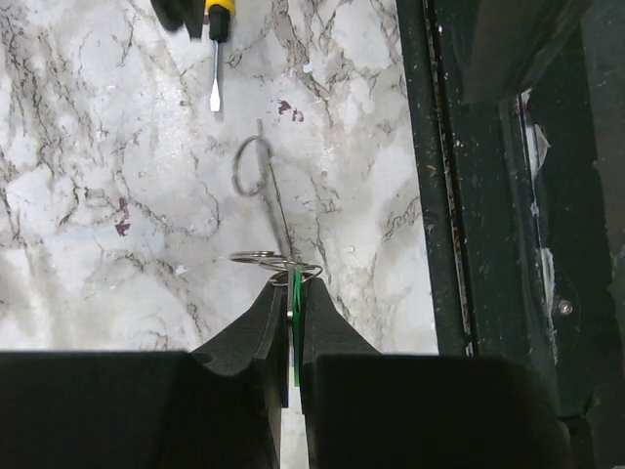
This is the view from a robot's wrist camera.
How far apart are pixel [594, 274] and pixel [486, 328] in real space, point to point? 10.2 cm
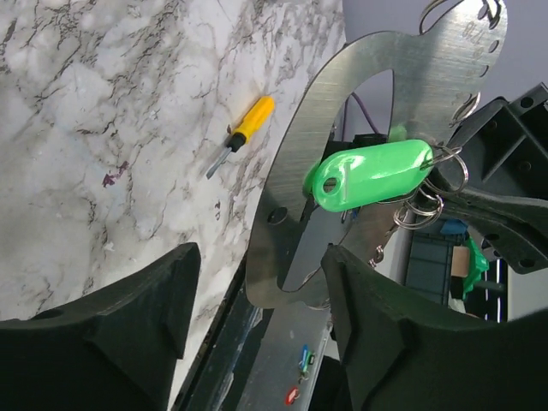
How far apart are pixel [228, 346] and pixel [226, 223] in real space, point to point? 16.3 cm
